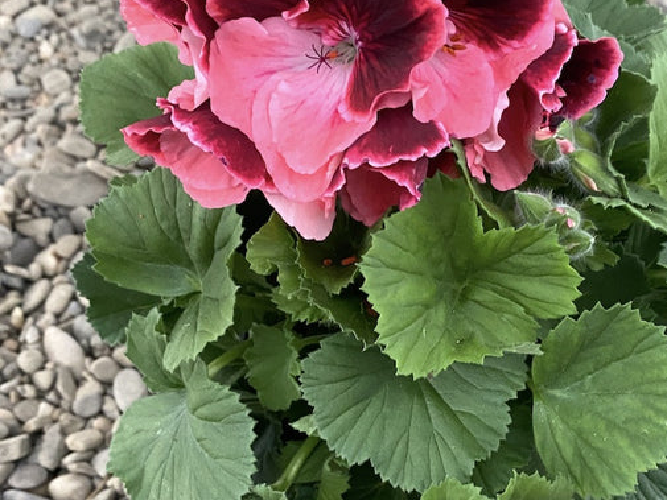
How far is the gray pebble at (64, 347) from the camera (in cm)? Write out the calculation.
Endpoints: (42, 336), (84, 365)
Physical size ≈ 2.3 cm
Size in the image = √((84 − 42)² + (365 − 336)²) = 51 px
Focal length ≈ 1090 px
Depth = focal length × physical size ÷ size in the image = 1090 × 2.3 ÷ 51 = 49.2 cm
